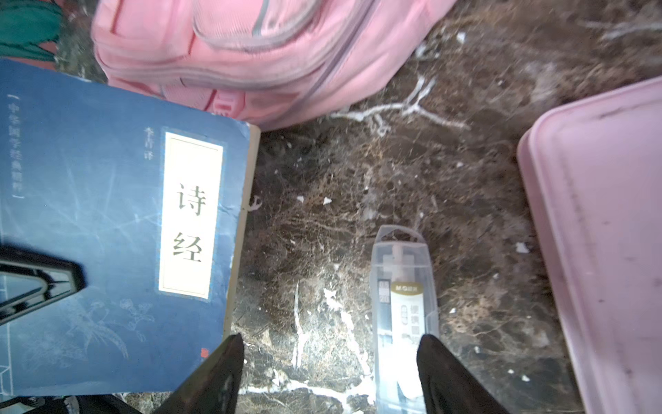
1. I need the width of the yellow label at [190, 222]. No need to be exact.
Approx. 3 centimetres
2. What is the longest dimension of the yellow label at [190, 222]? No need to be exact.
Approx. 9 centimetres
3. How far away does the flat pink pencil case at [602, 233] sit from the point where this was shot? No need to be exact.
Approx. 12 centimetres
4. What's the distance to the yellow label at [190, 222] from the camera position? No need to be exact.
Approx. 14 centimetres
